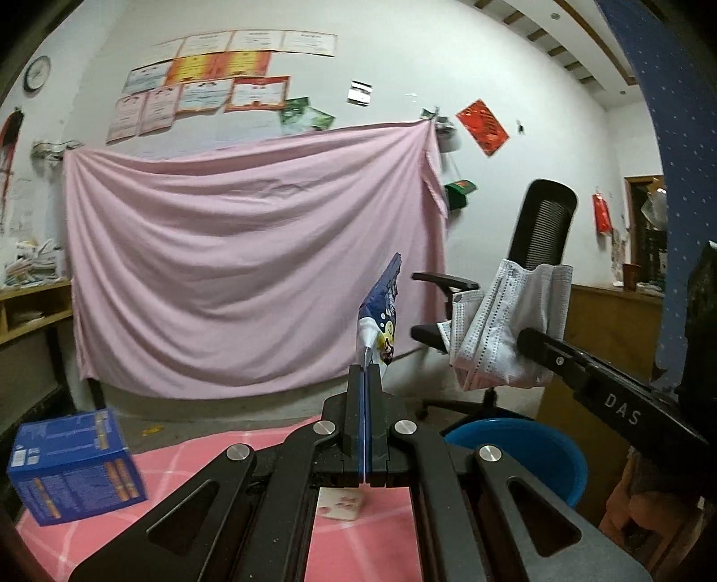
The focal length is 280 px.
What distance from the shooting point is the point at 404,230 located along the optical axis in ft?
3.959

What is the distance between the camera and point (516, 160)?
138.7 cm

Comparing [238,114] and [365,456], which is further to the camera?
[238,114]

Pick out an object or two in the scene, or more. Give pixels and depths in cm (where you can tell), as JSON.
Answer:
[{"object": "pink checked worktop", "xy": [179, 452], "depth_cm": 28.9}, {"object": "blue carton", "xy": [74, 466]}]

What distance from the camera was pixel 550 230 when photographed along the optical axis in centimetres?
65.9

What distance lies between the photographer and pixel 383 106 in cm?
110.3

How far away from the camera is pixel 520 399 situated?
130.3cm

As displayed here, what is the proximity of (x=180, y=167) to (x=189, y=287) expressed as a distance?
501mm

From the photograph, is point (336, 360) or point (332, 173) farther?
point (336, 360)

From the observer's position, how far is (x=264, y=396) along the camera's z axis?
113.1 cm

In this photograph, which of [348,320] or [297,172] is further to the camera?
[348,320]

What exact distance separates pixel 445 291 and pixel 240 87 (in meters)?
1.249

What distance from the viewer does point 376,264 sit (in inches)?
46.39

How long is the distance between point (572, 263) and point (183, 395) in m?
2.628

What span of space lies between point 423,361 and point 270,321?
0.770 m

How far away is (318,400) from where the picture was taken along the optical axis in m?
1.216

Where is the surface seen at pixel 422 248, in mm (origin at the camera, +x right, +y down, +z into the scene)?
(294, -253, 1254)

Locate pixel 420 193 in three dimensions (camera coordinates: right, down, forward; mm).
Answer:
(283, -514, 1199)
